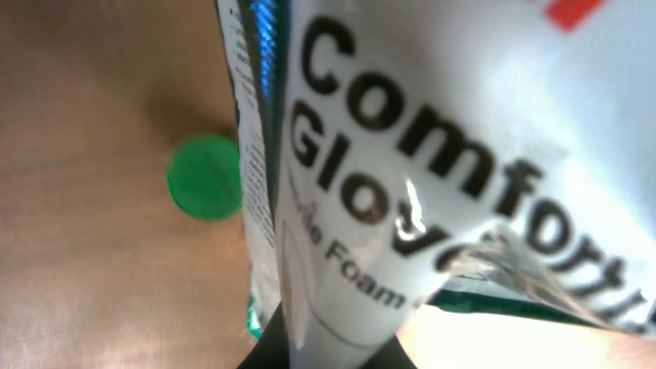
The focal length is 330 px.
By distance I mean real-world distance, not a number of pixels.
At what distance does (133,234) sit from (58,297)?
0.111m

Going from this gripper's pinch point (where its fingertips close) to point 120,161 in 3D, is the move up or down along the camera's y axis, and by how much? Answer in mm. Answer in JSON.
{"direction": "up", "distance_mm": 57}

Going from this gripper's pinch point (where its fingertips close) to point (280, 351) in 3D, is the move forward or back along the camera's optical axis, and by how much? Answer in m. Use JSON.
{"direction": "back", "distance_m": 0.035}

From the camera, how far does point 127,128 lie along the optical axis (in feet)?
1.091

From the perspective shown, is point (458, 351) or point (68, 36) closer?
point (68, 36)

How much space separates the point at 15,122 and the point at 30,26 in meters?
0.095

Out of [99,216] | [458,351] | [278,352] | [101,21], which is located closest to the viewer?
[278,352]

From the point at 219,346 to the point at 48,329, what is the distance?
186mm

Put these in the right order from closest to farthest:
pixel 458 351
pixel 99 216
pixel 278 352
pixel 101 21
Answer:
pixel 278 352, pixel 101 21, pixel 99 216, pixel 458 351

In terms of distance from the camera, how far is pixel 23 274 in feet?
1.147

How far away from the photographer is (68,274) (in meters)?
0.350

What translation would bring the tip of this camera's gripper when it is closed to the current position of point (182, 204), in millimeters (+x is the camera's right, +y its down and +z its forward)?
(-110, -18, 162)

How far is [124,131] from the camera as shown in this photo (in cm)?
33.3

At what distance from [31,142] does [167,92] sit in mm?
149

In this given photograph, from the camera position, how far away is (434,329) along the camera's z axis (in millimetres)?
369

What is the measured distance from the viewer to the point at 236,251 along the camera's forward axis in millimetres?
351

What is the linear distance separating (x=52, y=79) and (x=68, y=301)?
232mm

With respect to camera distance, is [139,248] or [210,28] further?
[139,248]

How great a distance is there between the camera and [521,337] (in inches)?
14.73

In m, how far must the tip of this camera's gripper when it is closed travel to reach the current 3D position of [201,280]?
0.300

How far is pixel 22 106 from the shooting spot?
32.7cm

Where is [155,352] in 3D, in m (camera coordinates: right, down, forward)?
(-0.188, 0.187, 0.366)

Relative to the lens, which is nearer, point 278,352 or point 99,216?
point 278,352

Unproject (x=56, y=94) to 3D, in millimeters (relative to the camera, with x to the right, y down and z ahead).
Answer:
(-266, -88, 327)

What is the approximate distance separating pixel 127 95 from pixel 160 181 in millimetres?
91

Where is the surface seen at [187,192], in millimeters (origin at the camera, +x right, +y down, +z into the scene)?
(-106, 7, 256)

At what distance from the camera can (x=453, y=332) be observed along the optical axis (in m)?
0.371
